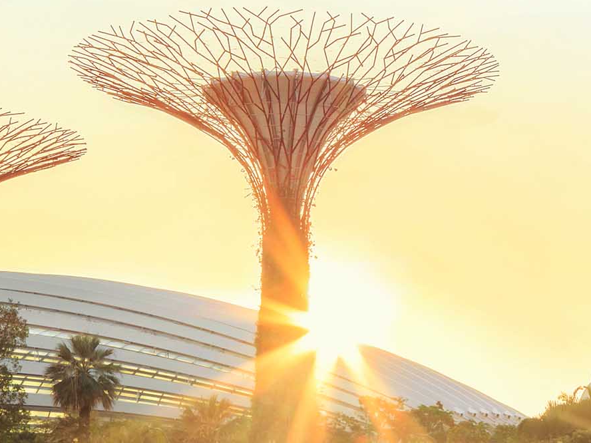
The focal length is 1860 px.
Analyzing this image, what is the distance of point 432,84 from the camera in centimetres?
5270

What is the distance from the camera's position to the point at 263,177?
179ft

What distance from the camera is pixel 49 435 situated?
60.9 meters

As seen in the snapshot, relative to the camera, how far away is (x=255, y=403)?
56213 mm

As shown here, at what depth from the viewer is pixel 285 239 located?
2149 inches
